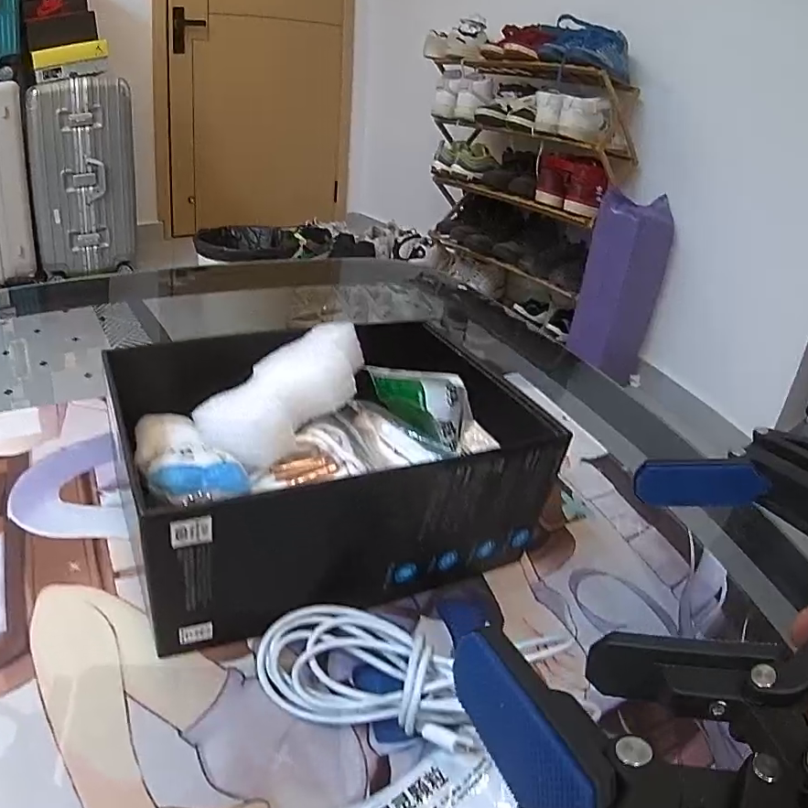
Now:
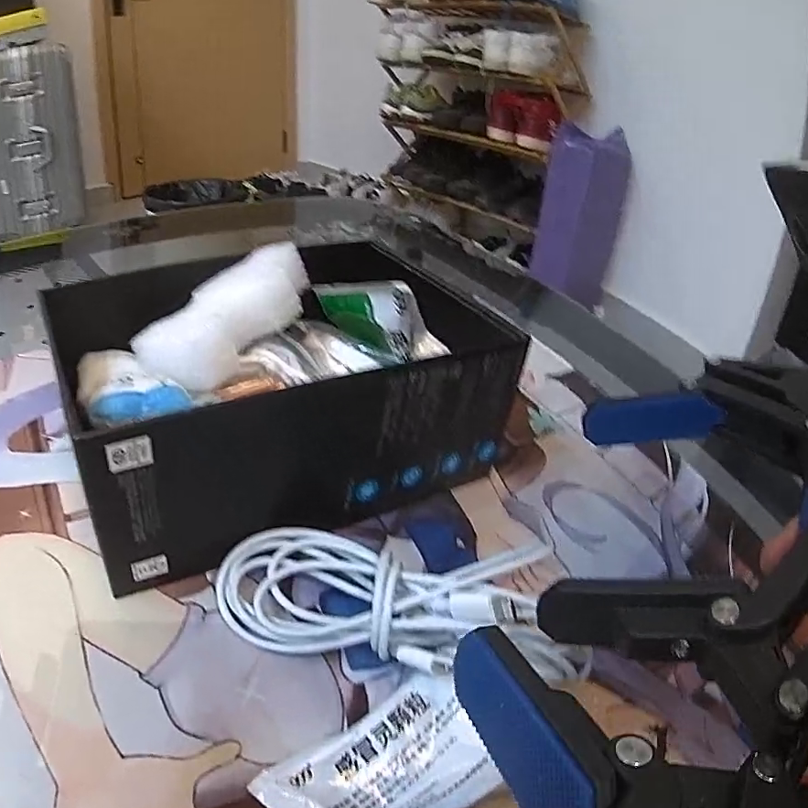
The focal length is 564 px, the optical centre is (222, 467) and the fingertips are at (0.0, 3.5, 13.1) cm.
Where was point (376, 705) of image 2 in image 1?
[399, 777]
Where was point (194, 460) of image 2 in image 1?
[248, 538]
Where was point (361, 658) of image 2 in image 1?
[388, 732]
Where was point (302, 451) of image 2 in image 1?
[349, 535]
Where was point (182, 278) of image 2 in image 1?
[244, 349]
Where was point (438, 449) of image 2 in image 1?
[475, 536]
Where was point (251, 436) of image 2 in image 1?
[303, 519]
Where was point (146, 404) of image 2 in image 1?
[206, 480]
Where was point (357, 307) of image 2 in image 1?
[410, 393]
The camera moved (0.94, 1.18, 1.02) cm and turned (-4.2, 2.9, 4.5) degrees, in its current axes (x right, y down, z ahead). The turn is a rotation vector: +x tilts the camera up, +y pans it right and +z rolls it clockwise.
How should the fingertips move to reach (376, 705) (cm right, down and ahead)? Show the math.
Match in image 1: (399, 777)
Lens distortion: too large to triangulate
Estimated depth ≈ 16.4 cm
Right of the camera ≈ 4.9 cm
Down from the camera ≈ 7.6 cm
From the fingertips = (right, down, depth) - fingertips = (4.9, 7.6, 16.4) - (0.0, 3.5, 13.1) = (4.9, 4.1, 3.3) cm
Between the fingers? no
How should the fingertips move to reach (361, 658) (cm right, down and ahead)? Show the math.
Match in image 1: (388, 732)
Lens distortion: too large to triangulate
Estimated depth ≈ 17.7 cm
Right of the camera ≈ 4.7 cm
Down from the camera ≈ 6.4 cm
From the fingertips = (right, down, depth) - fingertips = (4.7, 6.4, 17.7) - (0.0, 3.5, 13.1) = (4.7, 2.9, 4.6) cm
Between the fingers? no
